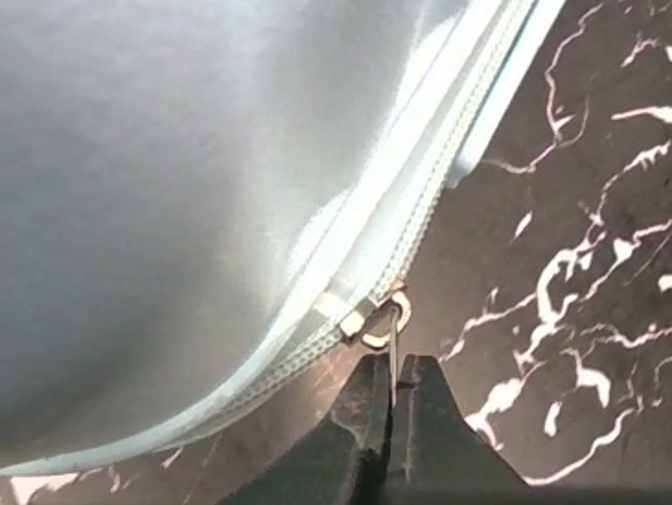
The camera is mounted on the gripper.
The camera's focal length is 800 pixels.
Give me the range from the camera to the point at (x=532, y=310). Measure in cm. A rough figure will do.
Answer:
Close to 28 cm.
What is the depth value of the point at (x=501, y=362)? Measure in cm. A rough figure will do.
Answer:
Close to 27 cm.
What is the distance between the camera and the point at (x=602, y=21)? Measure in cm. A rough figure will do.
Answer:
Close to 30 cm.
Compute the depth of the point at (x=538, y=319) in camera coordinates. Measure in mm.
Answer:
The depth is 275 mm.
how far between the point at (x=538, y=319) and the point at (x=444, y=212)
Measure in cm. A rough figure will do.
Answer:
approx 5 cm
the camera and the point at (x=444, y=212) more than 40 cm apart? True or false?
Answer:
False
